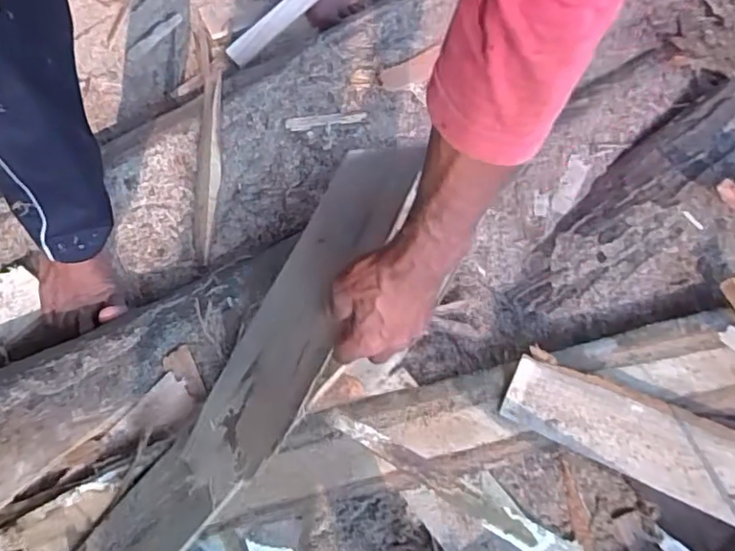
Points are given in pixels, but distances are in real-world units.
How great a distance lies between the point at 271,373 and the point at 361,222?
0.182 m

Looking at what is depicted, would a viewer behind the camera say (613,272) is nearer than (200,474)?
No

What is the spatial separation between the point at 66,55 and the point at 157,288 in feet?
0.972

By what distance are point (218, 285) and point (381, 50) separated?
445mm

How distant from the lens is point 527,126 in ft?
1.182

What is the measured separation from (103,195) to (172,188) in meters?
0.140

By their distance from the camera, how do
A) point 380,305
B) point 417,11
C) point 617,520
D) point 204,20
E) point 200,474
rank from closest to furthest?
point 380,305
point 200,474
point 617,520
point 417,11
point 204,20

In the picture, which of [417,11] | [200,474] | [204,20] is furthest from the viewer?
[204,20]

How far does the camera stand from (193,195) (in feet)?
2.616

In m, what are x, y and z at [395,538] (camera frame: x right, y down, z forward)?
(0.024, 0.254, 0.595)

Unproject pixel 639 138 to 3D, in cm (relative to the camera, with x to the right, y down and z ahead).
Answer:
(33.7, -17.3, 78.5)

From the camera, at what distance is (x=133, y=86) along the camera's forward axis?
1.041 metres

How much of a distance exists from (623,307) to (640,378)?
9.2 centimetres

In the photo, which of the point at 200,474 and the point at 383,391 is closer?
the point at 200,474

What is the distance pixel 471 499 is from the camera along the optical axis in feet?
1.531

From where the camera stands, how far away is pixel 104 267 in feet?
2.398

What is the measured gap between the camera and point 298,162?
0.818 m

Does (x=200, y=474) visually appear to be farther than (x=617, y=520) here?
No

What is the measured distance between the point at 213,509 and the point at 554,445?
321 millimetres

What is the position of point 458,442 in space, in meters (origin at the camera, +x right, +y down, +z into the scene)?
(0.085, 0.161, 0.596)

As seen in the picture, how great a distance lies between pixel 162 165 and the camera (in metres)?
0.810

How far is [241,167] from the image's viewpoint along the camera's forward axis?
0.814m

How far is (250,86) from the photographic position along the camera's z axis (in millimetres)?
869
